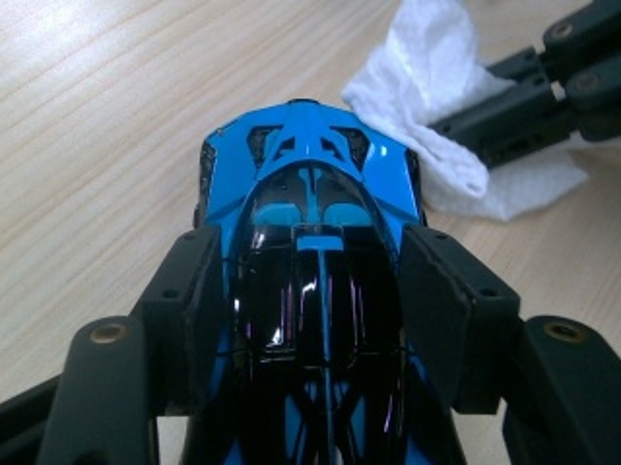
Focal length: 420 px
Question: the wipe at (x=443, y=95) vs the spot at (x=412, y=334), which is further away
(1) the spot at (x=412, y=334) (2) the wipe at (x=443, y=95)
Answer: (2) the wipe at (x=443, y=95)

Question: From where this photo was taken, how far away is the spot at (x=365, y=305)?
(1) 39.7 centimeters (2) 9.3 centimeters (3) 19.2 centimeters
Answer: (2) 9.3 centimeters

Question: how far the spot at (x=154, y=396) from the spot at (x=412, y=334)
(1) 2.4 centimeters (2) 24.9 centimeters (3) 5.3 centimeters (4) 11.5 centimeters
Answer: (3) 5.3 centimeters

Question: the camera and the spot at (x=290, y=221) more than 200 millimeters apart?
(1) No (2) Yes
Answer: (1) No

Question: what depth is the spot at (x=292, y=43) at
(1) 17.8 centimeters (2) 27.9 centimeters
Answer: (1) 17.8 centimeters

